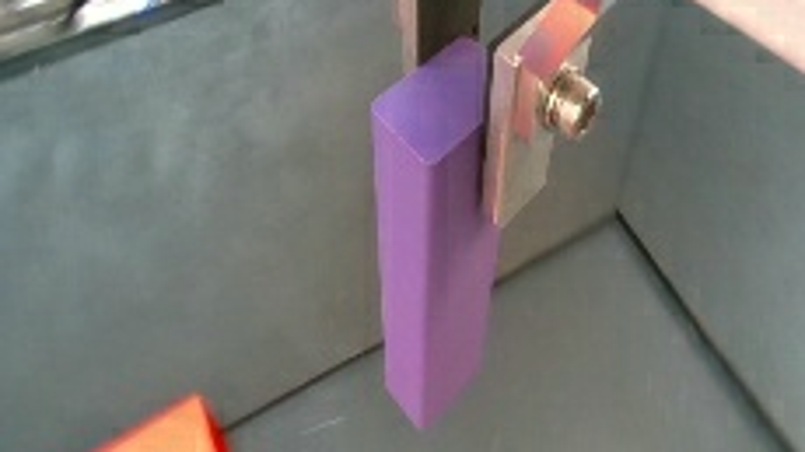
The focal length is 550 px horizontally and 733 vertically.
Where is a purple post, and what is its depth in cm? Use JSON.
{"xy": [435, 243], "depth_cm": 14.5}
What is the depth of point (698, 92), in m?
0.439
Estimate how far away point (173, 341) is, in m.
0.370
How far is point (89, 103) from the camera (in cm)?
34.1
